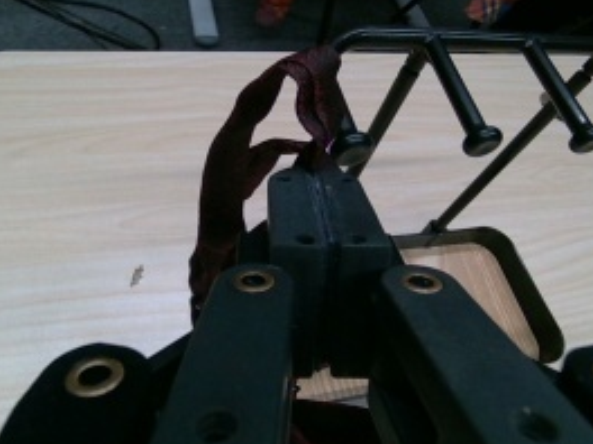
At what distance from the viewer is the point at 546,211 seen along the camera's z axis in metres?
0.421

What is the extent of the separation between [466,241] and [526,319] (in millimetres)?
66

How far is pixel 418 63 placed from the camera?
19.0 cm

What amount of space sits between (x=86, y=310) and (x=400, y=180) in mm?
256

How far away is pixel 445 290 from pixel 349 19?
1677 mm

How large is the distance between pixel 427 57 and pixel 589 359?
14.3cm

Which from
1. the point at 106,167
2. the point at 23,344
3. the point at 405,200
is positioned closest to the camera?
the point at 23,344

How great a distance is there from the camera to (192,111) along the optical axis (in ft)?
1.298

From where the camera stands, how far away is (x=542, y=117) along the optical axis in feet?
0.791

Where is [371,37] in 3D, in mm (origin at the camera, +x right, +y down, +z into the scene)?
(27, -67, 175)

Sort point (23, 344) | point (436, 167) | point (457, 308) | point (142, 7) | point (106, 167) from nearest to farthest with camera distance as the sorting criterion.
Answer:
1. point (457, 308)
2. point (23, 344)
3. point (106, 167)
4. point (436, 167)
5. point (142, 7)

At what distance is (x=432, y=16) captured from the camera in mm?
1702

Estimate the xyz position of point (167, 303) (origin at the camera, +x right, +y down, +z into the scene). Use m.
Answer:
(-0.080, 0.051, 0.301)

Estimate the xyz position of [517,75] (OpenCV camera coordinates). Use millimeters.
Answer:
(238, -159, 528)

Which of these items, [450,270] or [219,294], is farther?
[450,270]

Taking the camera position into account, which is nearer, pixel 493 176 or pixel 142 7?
pixel 493 176

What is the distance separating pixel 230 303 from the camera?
7.1 cm

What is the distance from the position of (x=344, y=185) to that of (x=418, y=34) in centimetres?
9.3

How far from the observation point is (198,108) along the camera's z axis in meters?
0.398

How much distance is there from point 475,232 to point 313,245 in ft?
0.976

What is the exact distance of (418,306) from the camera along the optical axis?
73 millimetres

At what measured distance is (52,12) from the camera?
1.359 meters
